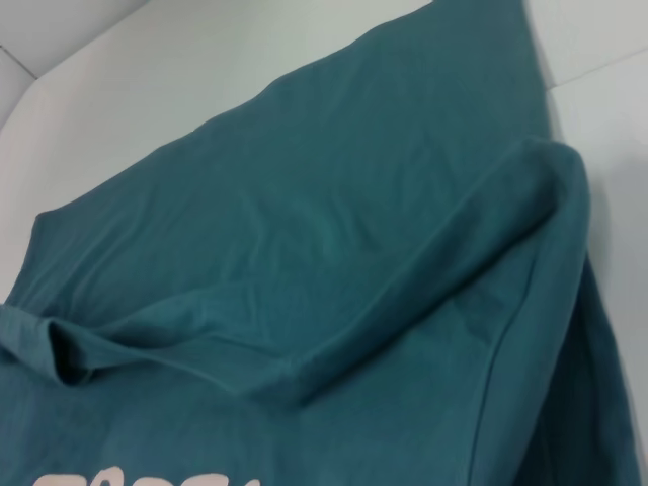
* **sensor-to-spot at pixel (556, 314) distance:** 25.1 cm
* **farther item, the spot at pixel (239, 295) vs the spot at pixel (105, 224):** The spot at pixel (105, 224)
* **the spot at pixel (457, 290) / the spot at pixel (239, 295) distance:** 15.2 cm
